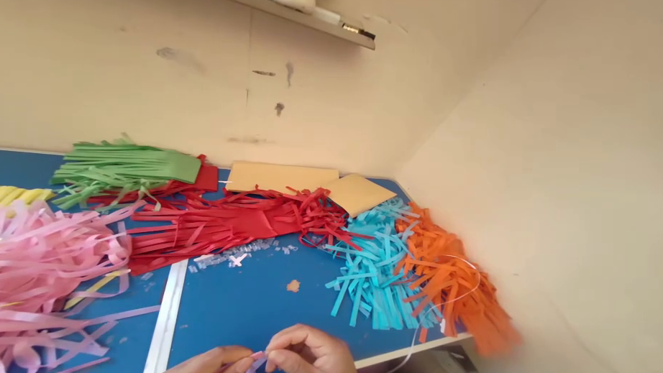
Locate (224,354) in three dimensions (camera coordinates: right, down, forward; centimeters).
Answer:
(-9.6, 20.0, 17.4)

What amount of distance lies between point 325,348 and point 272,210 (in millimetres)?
374

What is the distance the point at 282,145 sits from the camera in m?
0.627

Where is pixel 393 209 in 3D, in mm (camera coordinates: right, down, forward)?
(160, 80, 583)

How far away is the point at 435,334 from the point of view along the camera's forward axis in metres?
0.343

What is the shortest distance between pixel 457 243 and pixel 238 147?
637 millimetres

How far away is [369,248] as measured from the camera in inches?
17.98

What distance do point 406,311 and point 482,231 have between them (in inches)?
15.51

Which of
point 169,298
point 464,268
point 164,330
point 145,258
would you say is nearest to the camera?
point 164,330

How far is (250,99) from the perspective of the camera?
0.515 meters

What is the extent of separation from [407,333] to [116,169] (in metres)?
0.660

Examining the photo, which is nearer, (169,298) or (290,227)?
(169,298)

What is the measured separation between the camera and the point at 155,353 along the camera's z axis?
23.7 centimetres

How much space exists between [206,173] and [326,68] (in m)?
0.398

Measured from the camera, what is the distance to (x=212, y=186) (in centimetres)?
53.4

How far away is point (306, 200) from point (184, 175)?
0.274 meters

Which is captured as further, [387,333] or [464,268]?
[464,268]

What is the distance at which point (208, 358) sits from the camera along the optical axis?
16.5 centimetres

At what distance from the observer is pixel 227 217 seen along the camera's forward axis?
0.455 meters

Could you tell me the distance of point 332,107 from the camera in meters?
0.576

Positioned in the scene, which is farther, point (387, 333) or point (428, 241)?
point (428, 241)

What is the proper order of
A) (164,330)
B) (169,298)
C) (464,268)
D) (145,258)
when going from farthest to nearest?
(464,268)
(145,258)
(169,298)
(164,330)

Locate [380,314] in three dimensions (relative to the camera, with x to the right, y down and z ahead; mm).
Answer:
(85, 292, 348)
